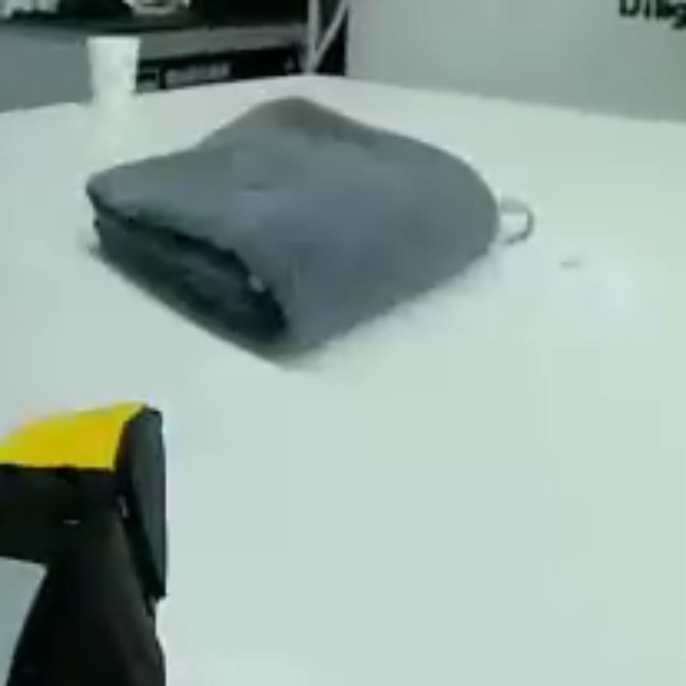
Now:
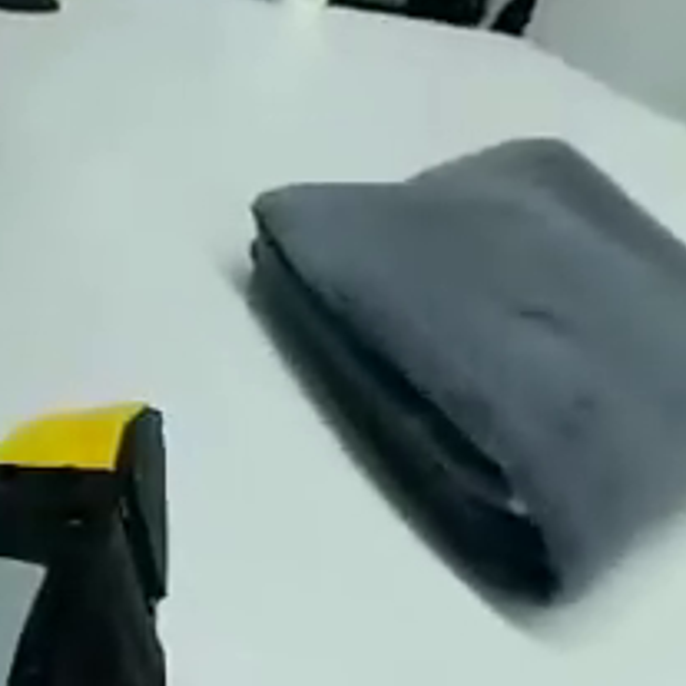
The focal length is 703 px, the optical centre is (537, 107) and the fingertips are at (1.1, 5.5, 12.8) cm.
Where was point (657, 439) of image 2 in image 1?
[377, 241]
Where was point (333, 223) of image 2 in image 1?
[135, 178]
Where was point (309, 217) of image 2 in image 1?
[120, 179]
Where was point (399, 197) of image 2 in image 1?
[178, 156]
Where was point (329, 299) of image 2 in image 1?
[138, 216]
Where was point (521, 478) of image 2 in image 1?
[257, 266]
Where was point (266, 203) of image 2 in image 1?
[94, 183]
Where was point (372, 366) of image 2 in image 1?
[165, 240]
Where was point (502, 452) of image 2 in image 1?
[243, 255]
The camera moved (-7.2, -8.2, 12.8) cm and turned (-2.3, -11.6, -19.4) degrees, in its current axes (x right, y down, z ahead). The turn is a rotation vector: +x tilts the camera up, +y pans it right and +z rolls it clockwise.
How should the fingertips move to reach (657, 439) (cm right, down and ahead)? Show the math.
In image 1: (377, 241)
Lens distortion: too large to triangulate
Estimated depth ≈ 20.1 cm
Right of the camera ≈ 3.8 cm
Down from the camera ≈ 10.4 cm
From the fingertips = (right, down, depth) − fingertips = (3.8, 10.4, 20.1) − (1.1, 5.5, 12.8) = (2.7, 4.9, 7.3) cm
Between the fingers? no
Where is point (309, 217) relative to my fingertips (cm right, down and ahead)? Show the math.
In image 1: (120, 179)
Lens distortion: too large to triangulate
Estimated depth ≈ 25.4 cm
Right of the camera ≈ -8.6 cm
Down from the camera ≈ 4.1 cm
From the fingertips = (right, down, depth) − fingertips = (-8.6, 4.1, 25.4) − (1.1, 5.5, 12.8) = (-9.7, -1.4, 12.6) cm
Between the fingers? no
